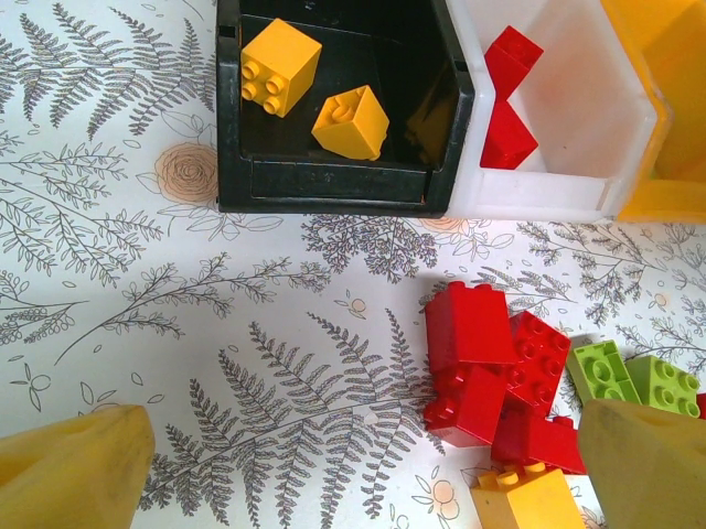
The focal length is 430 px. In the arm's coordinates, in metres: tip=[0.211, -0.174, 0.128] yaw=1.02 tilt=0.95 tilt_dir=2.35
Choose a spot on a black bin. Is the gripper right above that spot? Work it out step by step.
Black bin: pixel (320, 182)
Going straight down, the gripper lands at: (285, 450)
Error right in the picture ≈ 0.004 m
Error up in the picture ≈ 0.120 m
Picture right, in the arm's axes = (cos(yaw), sin(yaw)) = (cos(1.02), sin(1.02)) = (0.523, 0.852)
Picture up, in the arm's axes = (-sin(yaw), cos(yaw)) = (-0.852, 0.523)
Move = error right × picture right + error up × picture up = 0.004 × (0.523, 0.852) + 0.120 × (-0.852, 0.523) = (-0.100, 0.066) m
New position = tip + move = (0.211, -0.174) + (-0.100, 0.066) = (0.111, -0.108) m
Length of the move = √((-0.100)² + 0.066²) = 0.120 m
Lined up (within 0.02 m)? 0.120 ≥ 0.02, so no
